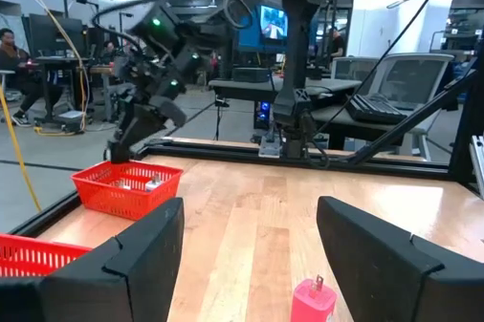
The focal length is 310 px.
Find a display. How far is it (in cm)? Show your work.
Position in the image: (274, 20)
Endpoints: (274, 9), (274, 38)
Span in pixels = 38 - 9 = 29 px
True span ≈ 11.1 cm
Depth = focal length × true span / span in pixels = 310 × 11.1 / 29 = 118.7 cm
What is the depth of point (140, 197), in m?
0.466
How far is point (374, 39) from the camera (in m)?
3.797
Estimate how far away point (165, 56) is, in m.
0.500
